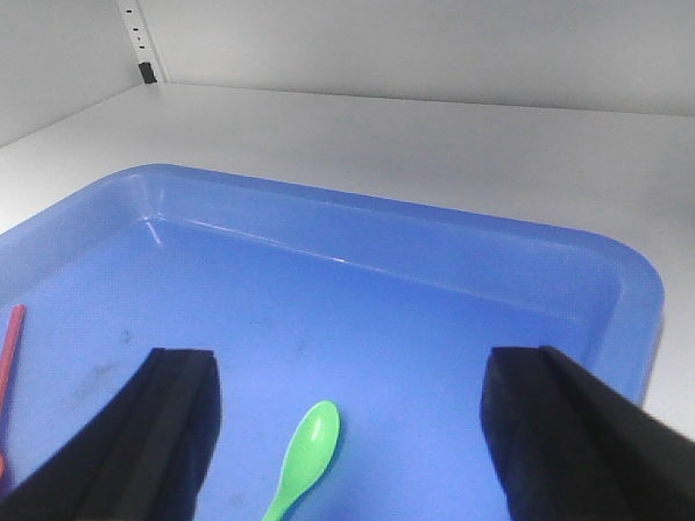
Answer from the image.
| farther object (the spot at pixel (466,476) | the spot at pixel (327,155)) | spot at pixel (327,155) |
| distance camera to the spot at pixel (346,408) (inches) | 8.8 |
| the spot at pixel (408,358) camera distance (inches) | 9.4 |
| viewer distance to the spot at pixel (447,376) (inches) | 8.9 |
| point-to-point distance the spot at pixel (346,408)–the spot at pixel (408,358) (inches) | 1.3 |
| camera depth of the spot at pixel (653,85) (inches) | 14.9 |
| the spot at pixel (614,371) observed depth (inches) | 7.2 |
